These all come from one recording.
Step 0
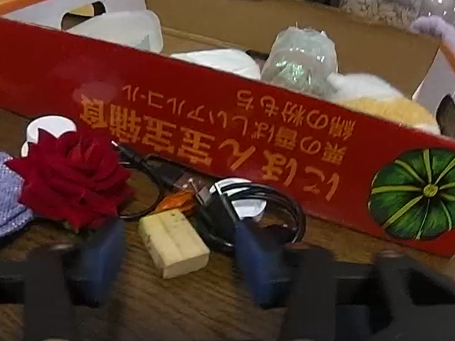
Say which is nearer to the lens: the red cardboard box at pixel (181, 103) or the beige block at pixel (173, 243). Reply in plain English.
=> The beige block is closer.
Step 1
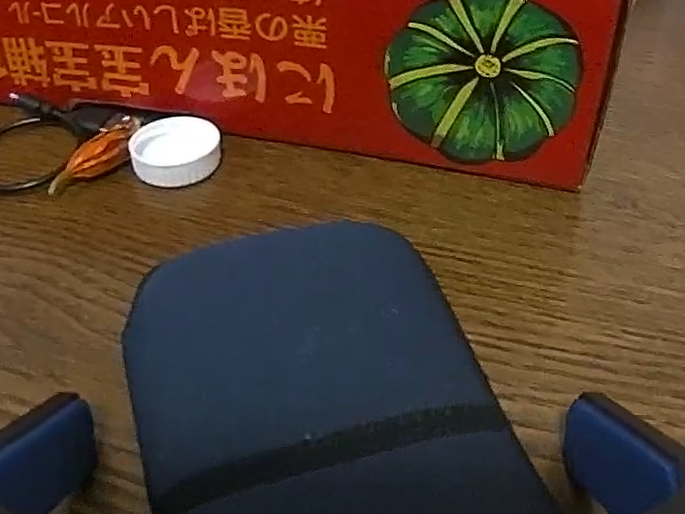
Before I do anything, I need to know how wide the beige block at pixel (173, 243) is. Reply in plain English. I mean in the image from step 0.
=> Roughly 2.4 centimetres.
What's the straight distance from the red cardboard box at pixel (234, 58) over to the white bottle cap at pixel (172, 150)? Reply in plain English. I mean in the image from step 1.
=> Roughly 3.6 centimetres in a straight line.
